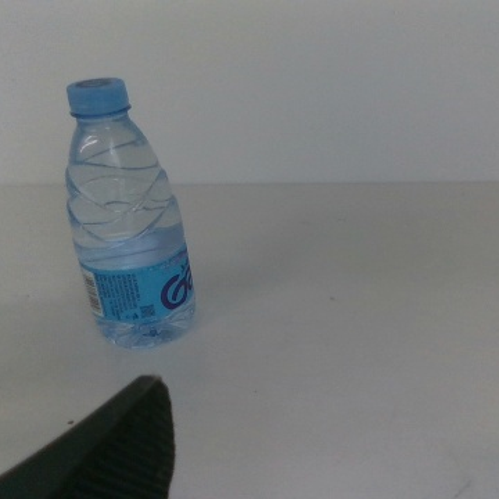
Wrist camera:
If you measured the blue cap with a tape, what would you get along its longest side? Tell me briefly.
My estimate is 2.9 cm.
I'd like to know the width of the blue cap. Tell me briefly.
Around 1.9 cm, I'd say.
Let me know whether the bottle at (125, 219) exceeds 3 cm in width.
Yes.
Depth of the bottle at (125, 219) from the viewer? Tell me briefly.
I'd say 36.3 cm.
